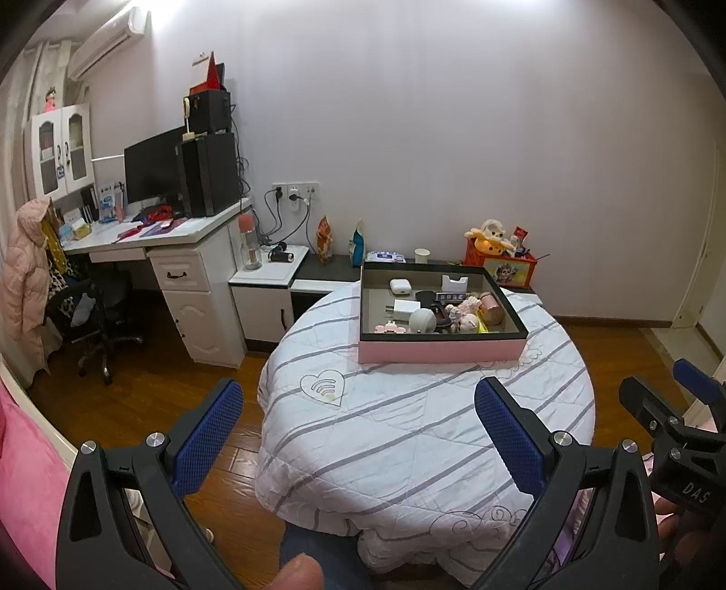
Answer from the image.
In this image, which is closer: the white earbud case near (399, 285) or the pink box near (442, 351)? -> the pink box
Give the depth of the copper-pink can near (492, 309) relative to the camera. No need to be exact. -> 19 inches
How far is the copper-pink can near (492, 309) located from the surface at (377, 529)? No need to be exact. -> 16 inches
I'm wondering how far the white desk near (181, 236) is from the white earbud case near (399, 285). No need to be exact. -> 34 inches
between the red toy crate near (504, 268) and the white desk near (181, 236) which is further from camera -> the red toy crate
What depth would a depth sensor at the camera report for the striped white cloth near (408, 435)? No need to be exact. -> 13 inches
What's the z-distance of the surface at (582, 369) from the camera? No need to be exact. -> 15 inches
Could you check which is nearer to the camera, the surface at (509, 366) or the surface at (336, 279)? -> the surface at (509, 366)
